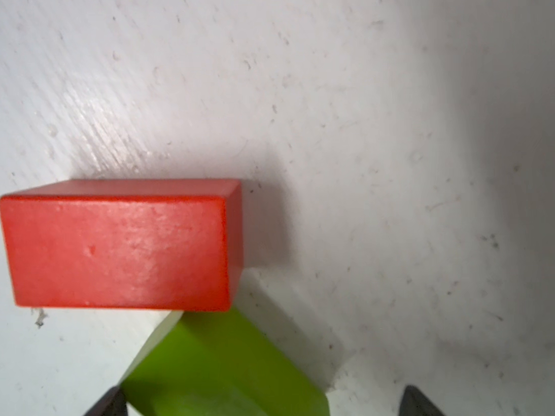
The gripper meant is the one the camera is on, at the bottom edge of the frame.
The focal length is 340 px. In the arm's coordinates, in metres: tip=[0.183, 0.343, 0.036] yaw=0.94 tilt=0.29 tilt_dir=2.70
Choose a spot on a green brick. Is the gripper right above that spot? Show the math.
Green brick: pixel (220, 391)
Going straight down, the gripper lands at: (266, 404)
Gap right in the picture ≈ -0.012 m
Gap up in the picture ≈ 0.005 m
Picture right, in the arm's axes = (cos(yaw), sin(yaw)) = (cos(0.94), sin(0.94)) = (0.590, 0.808)
Picture up, in the arm's axes = (-sin(yaw), cos(yaw)) = (-0.808, 0.590)
Move = gap right · picture right + gap up · picture up = -0.012 · (0.590, 0.808) + 0.005 · (-0.808, 0.590) = (-0.011, -0.007) m
New position = tip + move = (0.183, 0.343) + (-0.011, -0.007) = (0.172, 0.336) m
Distance to move = √((-0.011)² + (-0.007)²) = 0.013 m
Lined up (within 0.02 m)? 0.013 < 0.02, so yes
